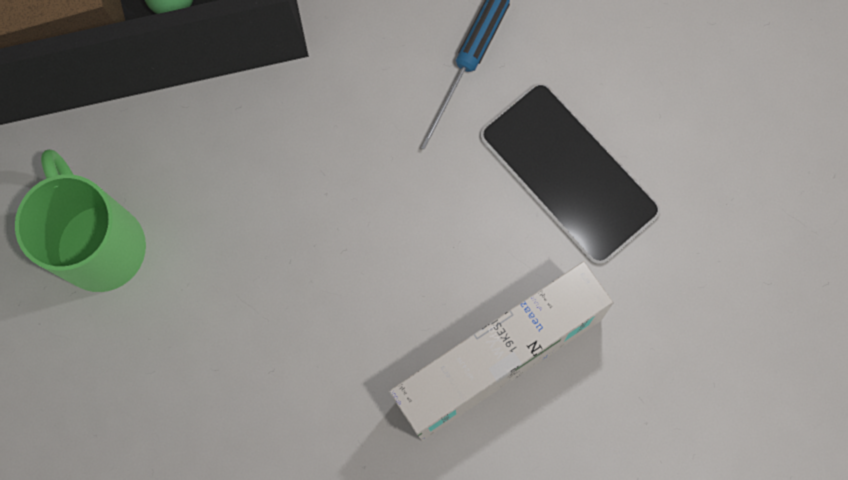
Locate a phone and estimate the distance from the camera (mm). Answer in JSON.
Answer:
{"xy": [570, 173], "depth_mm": 1017}

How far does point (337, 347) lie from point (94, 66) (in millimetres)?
298

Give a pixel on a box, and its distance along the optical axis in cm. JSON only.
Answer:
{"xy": [502, 351], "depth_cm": 90.3}

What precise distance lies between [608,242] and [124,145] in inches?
16.43

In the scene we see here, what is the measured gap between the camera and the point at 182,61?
1007mm

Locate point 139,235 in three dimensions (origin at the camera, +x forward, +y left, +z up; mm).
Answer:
(1009, 234, 4)

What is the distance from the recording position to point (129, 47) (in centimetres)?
95.9

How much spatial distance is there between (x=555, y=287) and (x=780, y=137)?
0.260 meters

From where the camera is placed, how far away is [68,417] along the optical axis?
0.999 m

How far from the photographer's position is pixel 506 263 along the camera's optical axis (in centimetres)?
101.1

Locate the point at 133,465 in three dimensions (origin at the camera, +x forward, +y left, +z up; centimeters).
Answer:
(98.9, 23.4, -18.2)

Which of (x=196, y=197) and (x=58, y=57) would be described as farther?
(x=196, y=197)

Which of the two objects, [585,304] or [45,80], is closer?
[585,304]

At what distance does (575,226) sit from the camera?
1007mm

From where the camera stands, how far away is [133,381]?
1003mm

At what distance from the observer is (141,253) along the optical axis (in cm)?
101.5

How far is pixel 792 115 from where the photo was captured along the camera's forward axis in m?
1.028

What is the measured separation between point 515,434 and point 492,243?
0.157 metres
